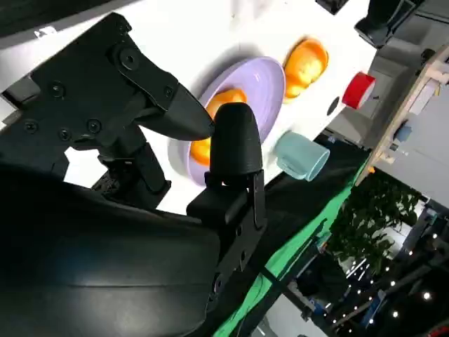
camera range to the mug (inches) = 21.8
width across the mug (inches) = 4.5
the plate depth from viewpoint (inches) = 15.1
